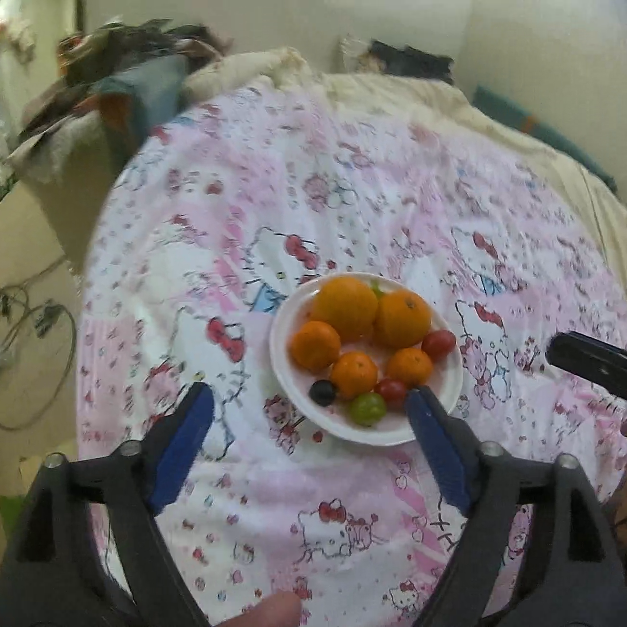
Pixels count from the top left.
**Question:** For a two-finger grasp, how wide is the green fruit at pixel x=367, y=409 (centimetres)? Reply in plain English.
**Answer:** About 3.2 cm across.

**Question:** Which is the more distant of the cloth-covered table at pixel x=260, y=193 and the cream blanket at pixel x=405, y=92? Reply in plain English.
**Answer:** That's the cream blanket.

**Question:** What's the depth to the green fruit at pixel x=367, y=409 (centimetres)? Reply in plain English.
**Answer:** Roughly 23.7 cm from the viewpoint.

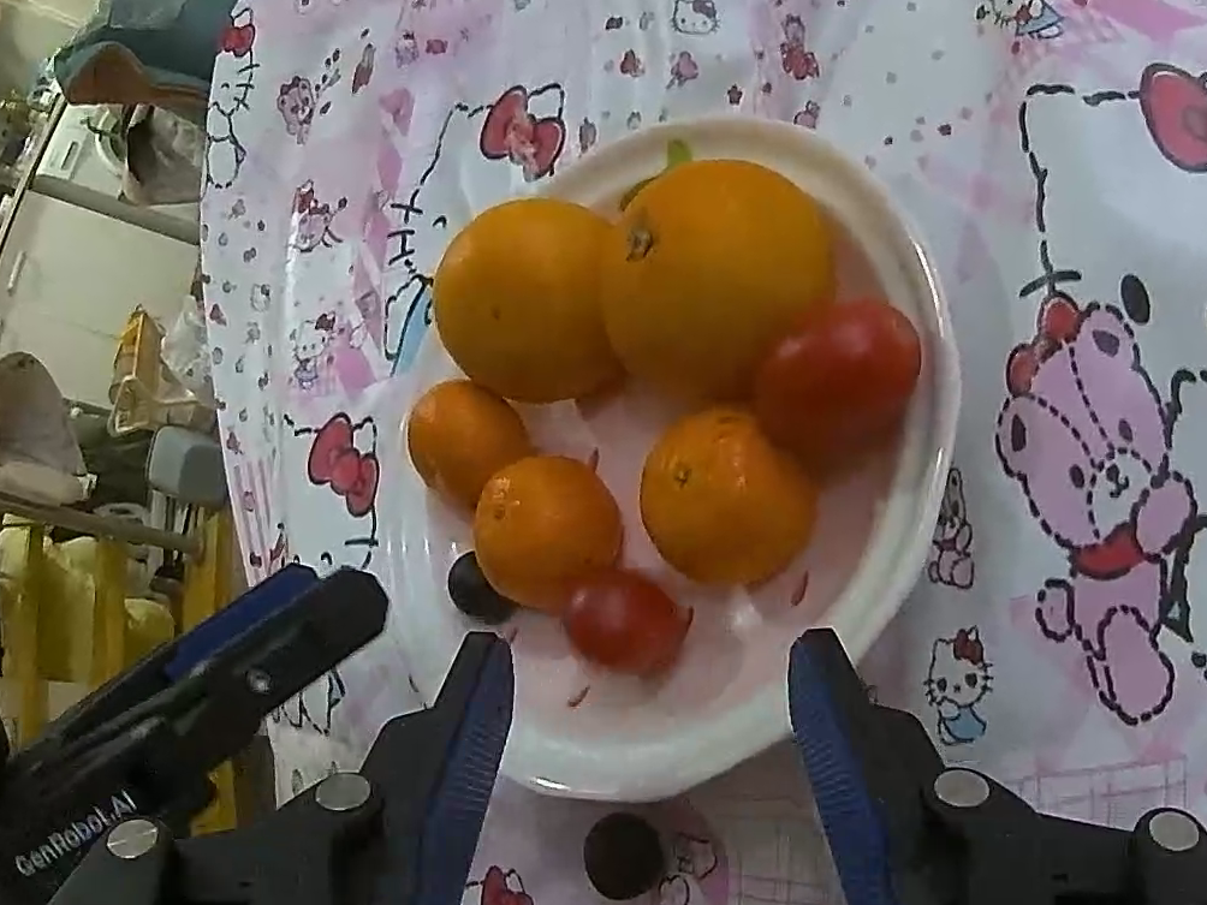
**Question:** Which is the more distant of the dark grape at pixel x=476, y=587 and the white plate at pixel x=678, y=746? Reply in plain English.
**Answer:** That's the dark grape.

**Question:** What's the depth to the larger red tomato at pixel x=837, y=383 (centimetres)? Reply in plain English.
**Answer:** Roughly 14.6 cm from the viewpoint.

